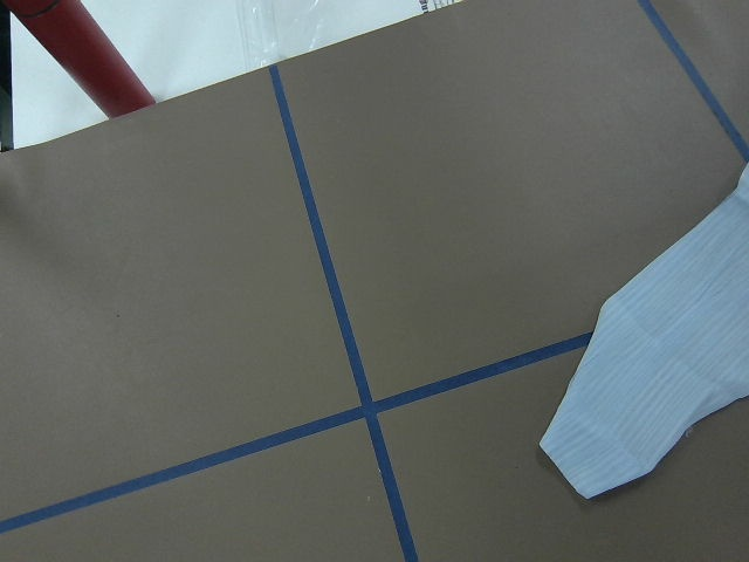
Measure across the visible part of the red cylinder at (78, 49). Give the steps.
True span ≈ 6.1 cm
Edge pixels: (62, 65), (101, 30)
Span in the image = sqrt((101 - 62)^2 + (65 - 30)^2) = 52 px
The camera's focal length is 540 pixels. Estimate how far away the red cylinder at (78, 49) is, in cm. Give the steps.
Depth = focal length * true span / span in the image = 540 * 6.1 / 52 = 63.3 cm
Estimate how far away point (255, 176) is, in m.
0.565
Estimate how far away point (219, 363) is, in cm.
49.8
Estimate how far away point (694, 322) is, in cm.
45.4
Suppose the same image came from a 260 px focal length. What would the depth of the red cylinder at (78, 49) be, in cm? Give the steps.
Depth = focal length * true span / span in the image = 260 * 6.1 / 52 = 30.5 cm
